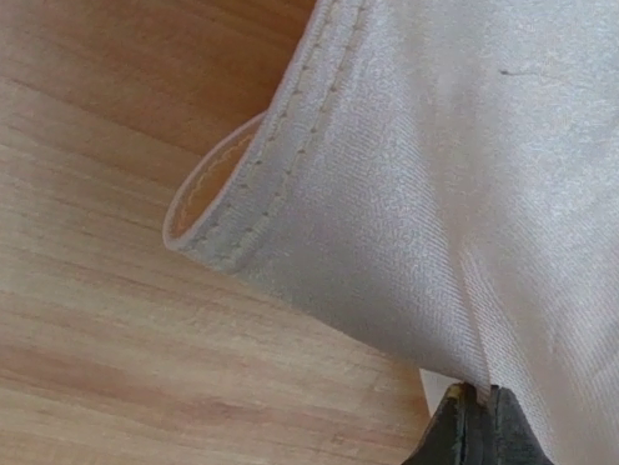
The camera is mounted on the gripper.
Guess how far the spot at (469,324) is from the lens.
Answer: It's roughly 168 millimeters from the lens.
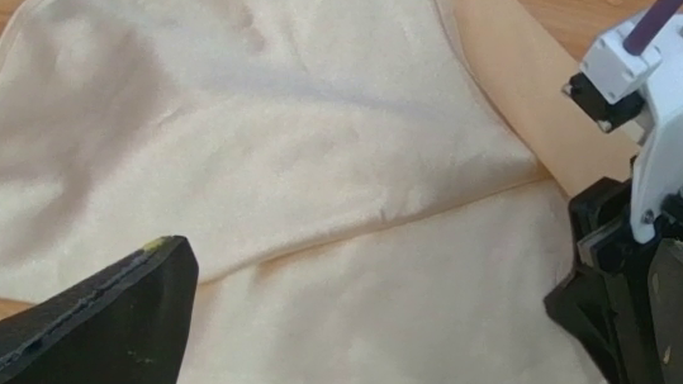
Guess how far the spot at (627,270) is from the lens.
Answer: It's roughly 292 millimeters from the lens.
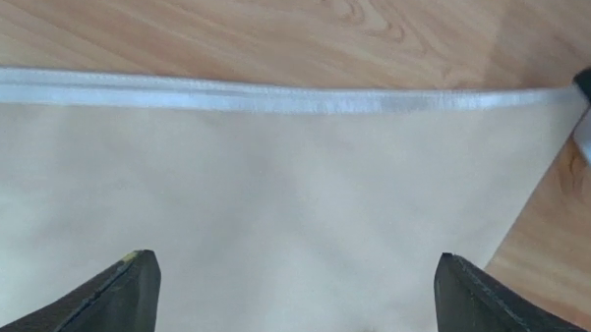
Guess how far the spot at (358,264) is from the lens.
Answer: It's roughly 369 millimeters from the lens.
